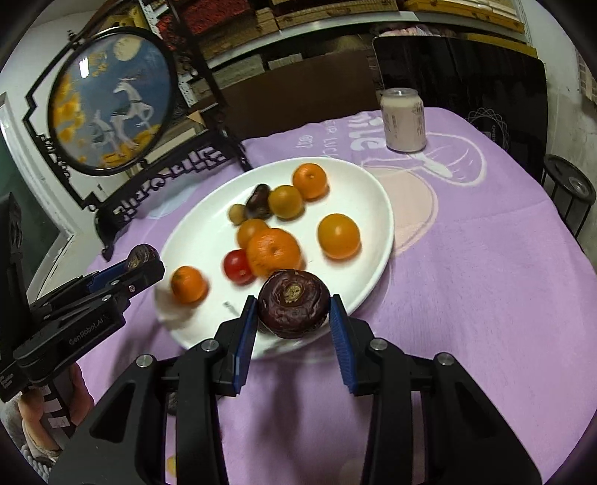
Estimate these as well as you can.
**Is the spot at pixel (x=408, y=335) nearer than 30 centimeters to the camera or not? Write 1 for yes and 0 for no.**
1

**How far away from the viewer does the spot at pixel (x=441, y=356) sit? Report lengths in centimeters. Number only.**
6.4

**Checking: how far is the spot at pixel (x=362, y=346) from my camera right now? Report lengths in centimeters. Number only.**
7.8

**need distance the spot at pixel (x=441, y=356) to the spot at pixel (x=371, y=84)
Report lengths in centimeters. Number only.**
104.7

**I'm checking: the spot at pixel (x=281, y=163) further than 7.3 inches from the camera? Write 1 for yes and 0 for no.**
1

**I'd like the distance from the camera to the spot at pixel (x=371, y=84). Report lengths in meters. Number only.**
0.771

